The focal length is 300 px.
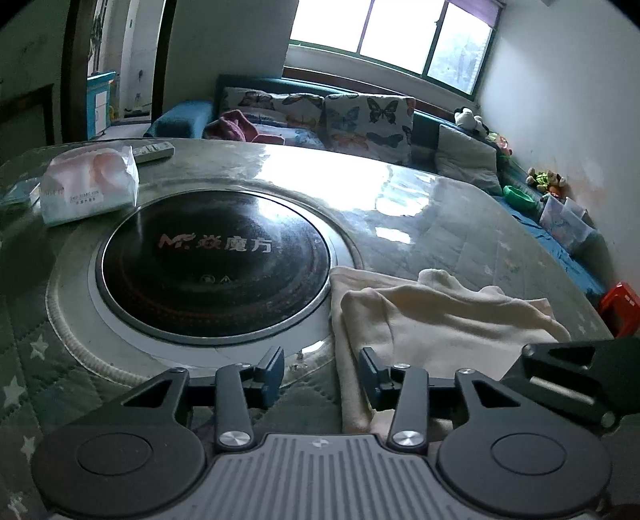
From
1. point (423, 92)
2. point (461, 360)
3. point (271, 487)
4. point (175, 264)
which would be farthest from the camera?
point (423, 92)

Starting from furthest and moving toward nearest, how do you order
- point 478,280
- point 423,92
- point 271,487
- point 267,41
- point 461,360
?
point 423,92, point 267,41, point 478,280, point 461,360, point 271,487

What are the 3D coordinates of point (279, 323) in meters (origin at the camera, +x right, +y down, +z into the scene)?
(-0.031, 0.030, 0.208)

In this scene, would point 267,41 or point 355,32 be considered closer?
point 267,41

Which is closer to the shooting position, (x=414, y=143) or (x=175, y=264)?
(x=175, y=264)

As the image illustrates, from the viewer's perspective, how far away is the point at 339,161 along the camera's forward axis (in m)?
0.501

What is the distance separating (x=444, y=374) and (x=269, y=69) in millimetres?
1908

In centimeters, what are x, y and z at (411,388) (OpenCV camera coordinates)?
(3.0, 3.6, 9.1)

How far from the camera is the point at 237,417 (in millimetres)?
70

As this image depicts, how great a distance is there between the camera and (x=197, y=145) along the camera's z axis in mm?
436

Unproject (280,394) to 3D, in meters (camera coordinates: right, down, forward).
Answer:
(-0.025, 0.067, 0.165)

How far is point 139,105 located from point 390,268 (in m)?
3.948

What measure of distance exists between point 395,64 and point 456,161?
116.4cm

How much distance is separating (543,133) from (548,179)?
449 mm

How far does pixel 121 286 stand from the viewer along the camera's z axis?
19.2 centimetres

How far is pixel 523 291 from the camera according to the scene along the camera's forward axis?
32.9 cm

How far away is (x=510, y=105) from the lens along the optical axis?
1.899 meters

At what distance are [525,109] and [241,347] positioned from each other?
2820mm

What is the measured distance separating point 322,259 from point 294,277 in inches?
1.62

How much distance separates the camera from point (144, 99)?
2.611 m

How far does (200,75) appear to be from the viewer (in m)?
1.340

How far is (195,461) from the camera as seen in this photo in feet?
0.150

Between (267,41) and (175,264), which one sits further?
(267,41)
